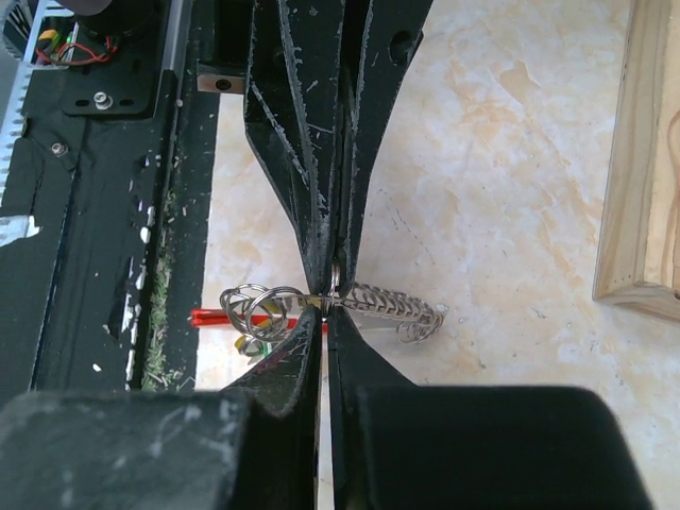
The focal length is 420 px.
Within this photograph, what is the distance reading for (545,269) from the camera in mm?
289

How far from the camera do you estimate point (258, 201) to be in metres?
0.307

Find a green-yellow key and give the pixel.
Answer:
[251, 342]

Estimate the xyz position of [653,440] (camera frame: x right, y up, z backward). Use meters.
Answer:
(0.194, -0.113, -0.255)

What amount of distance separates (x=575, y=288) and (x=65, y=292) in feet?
1.154

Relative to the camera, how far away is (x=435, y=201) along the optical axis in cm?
30.5

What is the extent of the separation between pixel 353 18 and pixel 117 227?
0.827 feet

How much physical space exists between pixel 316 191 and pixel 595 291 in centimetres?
23.9

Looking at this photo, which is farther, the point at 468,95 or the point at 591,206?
the point at 468,95

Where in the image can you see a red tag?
(207,316)

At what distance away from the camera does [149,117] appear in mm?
327

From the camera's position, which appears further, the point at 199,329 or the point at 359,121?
the point at 199,329

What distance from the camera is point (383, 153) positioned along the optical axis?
31.8 centimetres

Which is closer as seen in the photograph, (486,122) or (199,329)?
(199,329)

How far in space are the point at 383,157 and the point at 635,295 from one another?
189 mm

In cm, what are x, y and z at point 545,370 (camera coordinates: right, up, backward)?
(13.4, -7.3, -26.8)

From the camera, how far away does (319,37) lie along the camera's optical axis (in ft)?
0.366

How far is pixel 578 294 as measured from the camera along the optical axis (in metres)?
0.283

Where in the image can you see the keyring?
(393,305)

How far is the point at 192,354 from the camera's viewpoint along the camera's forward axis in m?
0.289
